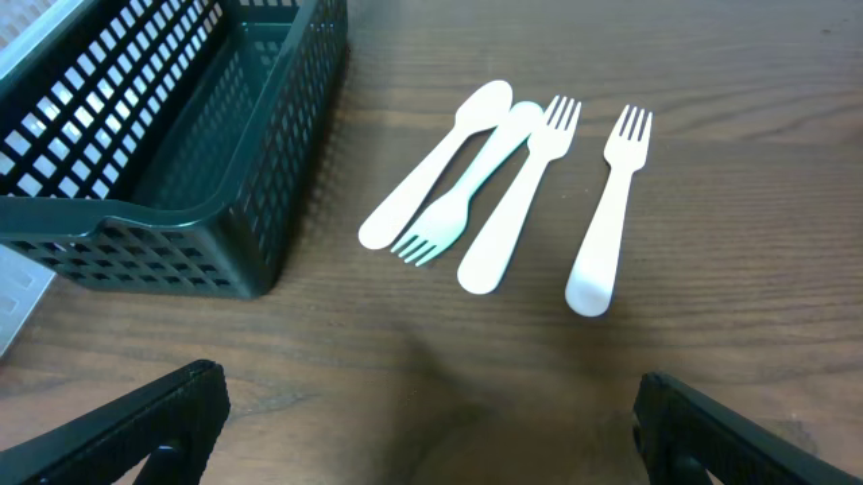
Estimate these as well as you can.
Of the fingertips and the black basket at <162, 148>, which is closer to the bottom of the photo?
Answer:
the fingertips
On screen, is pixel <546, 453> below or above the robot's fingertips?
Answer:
below
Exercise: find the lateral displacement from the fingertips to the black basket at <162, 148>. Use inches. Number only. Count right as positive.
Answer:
-6.9
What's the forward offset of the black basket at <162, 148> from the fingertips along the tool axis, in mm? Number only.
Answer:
212
